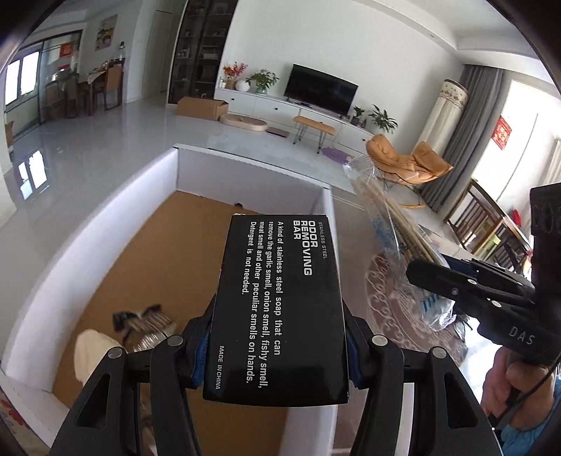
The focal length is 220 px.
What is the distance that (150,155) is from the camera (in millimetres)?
1556

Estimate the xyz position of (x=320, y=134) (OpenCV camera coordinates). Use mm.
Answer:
(540, -1282, 2293)

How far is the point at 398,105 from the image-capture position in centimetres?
208.4

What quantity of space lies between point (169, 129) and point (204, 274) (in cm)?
237.7

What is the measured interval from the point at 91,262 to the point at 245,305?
0.27 m

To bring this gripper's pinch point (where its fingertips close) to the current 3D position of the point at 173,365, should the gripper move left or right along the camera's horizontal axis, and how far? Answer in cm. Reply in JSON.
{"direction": "left", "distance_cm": 3.4}

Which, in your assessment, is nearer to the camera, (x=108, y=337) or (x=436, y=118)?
(x=108, y=337)

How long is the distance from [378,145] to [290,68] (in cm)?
152.9

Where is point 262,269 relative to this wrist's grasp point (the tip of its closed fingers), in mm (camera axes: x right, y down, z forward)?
(-6, -22, -29)

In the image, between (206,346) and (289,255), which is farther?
(289,255)

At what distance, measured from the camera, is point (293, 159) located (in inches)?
79.05

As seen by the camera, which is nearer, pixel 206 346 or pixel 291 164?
pixel 206 346

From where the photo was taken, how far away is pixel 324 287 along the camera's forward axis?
0.10 m

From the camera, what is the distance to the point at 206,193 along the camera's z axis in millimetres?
411

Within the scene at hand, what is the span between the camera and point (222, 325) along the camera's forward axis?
0.08m

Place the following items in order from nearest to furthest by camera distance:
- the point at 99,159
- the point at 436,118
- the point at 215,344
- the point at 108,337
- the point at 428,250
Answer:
the point at 215,344
the point at 428,250
the point at 108,337
the point at 99,159
the point at 436,118

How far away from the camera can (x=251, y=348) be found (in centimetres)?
7.8

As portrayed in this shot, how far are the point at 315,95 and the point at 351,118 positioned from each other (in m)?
0.57

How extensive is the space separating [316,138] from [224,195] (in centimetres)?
238.5

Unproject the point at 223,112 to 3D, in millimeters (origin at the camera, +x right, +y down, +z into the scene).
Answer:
(-654, -1660, 2340)

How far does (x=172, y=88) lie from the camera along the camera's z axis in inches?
91.40

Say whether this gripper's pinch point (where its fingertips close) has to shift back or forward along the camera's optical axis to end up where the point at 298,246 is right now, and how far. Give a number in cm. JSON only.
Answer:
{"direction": "back", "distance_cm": 2.0}

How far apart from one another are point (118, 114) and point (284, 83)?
2.52m

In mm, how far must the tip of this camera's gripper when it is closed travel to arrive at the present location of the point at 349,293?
260

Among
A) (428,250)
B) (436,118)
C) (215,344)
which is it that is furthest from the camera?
(436,118)

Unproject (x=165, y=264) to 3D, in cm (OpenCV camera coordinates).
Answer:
(-16.3, 3.2, 29.3)

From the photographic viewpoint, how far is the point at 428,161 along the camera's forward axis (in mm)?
1738
